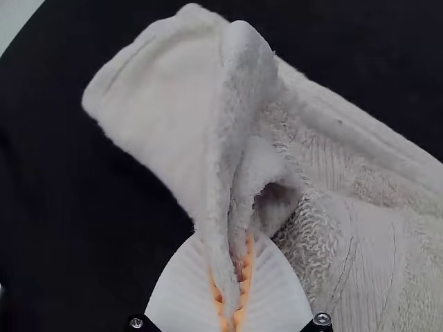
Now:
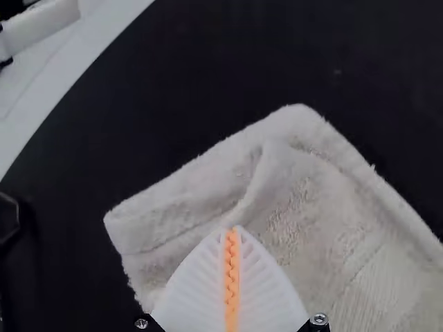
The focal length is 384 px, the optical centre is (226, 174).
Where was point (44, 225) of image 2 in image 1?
[11, 131]
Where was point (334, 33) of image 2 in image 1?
out of view
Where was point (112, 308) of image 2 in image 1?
[78, 171]
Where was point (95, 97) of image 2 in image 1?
[49, 25]
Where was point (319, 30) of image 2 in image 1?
out of view
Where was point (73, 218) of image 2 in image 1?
[38, 116]
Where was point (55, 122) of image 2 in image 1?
[12, 53]
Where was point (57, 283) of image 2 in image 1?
[26, 171]
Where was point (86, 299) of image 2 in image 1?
[54, 173]
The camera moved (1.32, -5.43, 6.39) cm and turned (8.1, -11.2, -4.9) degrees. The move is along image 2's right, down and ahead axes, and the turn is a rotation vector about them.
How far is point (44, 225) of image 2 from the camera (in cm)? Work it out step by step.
Match in image 1: (11, 131)
Lens distortion: too large to triangulate
Estimated depth ≈ 29.3 cm
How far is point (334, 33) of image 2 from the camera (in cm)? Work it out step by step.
Match in image 1: out of view, so can't triangulate
Estimated depth ≈ 22.2 cm
